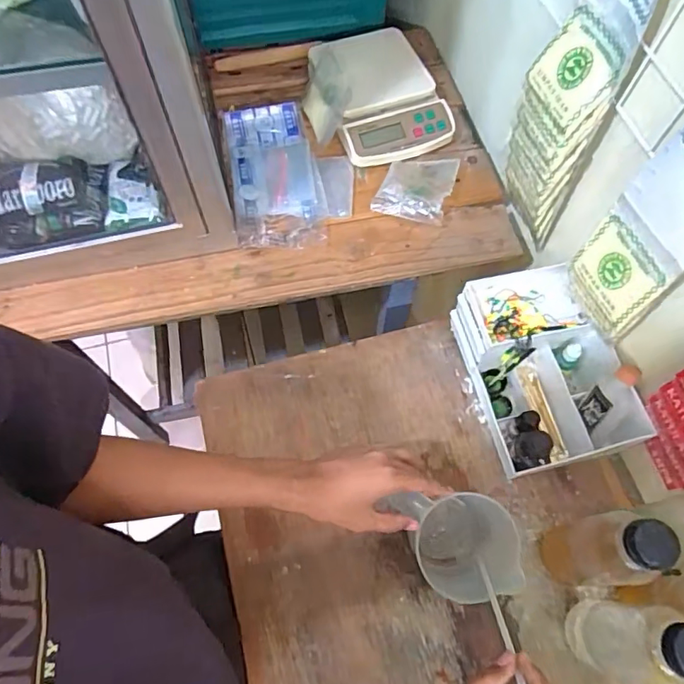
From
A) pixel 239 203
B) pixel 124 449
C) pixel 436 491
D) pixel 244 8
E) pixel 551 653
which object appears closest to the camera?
pixel 124 449

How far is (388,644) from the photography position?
571 millimetres

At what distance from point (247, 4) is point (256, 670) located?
88.4 centimetres

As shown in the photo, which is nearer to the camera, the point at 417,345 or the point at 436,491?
the point at 436,491

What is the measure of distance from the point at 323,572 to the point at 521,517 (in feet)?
0.795

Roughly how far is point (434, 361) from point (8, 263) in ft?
1.728

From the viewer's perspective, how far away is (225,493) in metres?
0.453

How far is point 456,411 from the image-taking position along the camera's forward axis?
68.0cm

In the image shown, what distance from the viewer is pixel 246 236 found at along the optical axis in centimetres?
67.4

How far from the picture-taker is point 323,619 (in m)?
0.580

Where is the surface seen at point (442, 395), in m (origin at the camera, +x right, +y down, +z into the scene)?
(0.132, 0.070, 0.690)

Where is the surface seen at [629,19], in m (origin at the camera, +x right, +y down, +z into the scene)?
(0.255, -0.286, 0.467)

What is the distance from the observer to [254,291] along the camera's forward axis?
0.658 meters

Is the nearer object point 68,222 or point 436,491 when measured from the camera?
point 436,491

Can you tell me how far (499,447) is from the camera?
64.7 centimetres

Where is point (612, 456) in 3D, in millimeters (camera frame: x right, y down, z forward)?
(333, 142, 650)

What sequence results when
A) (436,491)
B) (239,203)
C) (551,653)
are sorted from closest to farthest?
(436,491), (551,653), (239,203)

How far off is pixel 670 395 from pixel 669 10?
341mm

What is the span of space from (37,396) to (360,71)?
0.614 meters

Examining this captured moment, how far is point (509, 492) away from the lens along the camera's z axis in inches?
25.10

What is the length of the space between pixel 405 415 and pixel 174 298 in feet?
1.062

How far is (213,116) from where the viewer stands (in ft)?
2.441
